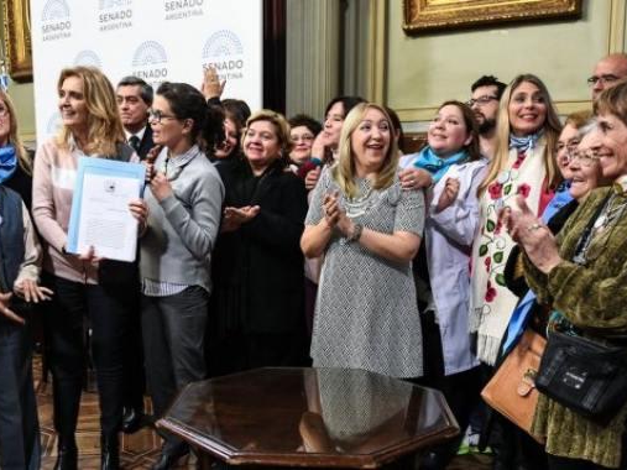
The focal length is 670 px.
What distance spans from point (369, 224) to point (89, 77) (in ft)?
3.69

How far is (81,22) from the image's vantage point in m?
5.02

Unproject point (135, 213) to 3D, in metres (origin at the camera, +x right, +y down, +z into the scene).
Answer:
(-0.58, -0.07, 2.25)

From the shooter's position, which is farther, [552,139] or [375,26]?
[375,26]

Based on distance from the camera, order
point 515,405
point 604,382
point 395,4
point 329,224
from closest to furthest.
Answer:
point 604,382, point 515,405, point 329,224, point 395,4

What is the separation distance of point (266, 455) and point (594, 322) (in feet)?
2.22

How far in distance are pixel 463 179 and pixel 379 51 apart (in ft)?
6.73

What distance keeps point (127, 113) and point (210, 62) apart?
115 centimetres

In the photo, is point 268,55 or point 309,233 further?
point 268,55

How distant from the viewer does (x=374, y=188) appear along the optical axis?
2.24 m

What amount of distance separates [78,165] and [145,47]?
96.5 inches

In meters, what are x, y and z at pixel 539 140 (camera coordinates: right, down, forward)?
(0.79, -0.33, 2.30)

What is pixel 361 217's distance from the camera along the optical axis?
7.22ft

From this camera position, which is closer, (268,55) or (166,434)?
(166,434)

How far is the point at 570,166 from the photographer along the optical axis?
197cm

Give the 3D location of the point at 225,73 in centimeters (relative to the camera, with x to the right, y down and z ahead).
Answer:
(-52, -96, 405)

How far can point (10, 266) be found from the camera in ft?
7.25

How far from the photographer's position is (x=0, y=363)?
221 cm

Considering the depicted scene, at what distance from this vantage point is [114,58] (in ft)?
15.7

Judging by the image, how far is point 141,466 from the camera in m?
2.67

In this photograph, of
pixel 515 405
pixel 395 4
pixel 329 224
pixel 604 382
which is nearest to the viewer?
pixel 604 382

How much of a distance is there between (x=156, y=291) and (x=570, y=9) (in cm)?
264

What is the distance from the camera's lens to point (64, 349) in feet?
8.05
